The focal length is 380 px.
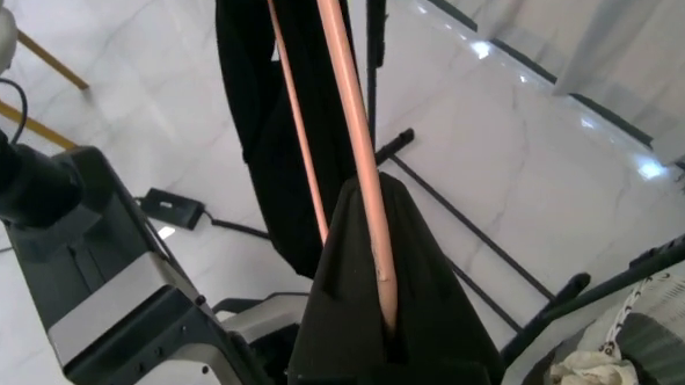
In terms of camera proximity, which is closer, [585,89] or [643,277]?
[643,277]

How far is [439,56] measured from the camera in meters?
1.595

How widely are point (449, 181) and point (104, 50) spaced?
166.3cm

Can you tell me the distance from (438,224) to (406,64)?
29.14 inches

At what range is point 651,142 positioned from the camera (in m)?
1.288

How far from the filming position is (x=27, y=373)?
1071 millimetres

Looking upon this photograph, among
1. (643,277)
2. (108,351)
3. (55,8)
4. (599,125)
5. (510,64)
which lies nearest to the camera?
(108,351)

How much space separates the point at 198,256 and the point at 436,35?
52.66 inches

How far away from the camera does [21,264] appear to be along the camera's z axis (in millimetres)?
452

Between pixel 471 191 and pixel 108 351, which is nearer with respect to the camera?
pixel 108 351

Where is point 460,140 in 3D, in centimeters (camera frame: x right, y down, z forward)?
(43.1, -18.9, 138.4)

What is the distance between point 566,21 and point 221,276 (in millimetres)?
1478

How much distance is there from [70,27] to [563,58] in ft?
7.385

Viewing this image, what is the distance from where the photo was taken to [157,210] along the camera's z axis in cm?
126.6

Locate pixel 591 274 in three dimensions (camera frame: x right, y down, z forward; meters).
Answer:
(0.748, 0.246, 1.124)

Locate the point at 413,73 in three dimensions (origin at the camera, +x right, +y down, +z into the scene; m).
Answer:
(0.289, -0.491, 1.559)

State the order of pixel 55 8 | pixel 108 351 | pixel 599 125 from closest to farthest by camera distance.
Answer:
1. pixel 108 351
2. pixel 599 125
3. pixel 55 8

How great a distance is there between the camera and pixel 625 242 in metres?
1.166

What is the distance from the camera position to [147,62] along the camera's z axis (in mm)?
1667

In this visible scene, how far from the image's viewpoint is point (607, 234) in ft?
3.877

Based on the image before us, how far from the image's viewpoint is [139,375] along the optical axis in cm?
40.4

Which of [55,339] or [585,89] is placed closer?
[55,339]

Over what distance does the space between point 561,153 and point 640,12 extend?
1.555ft
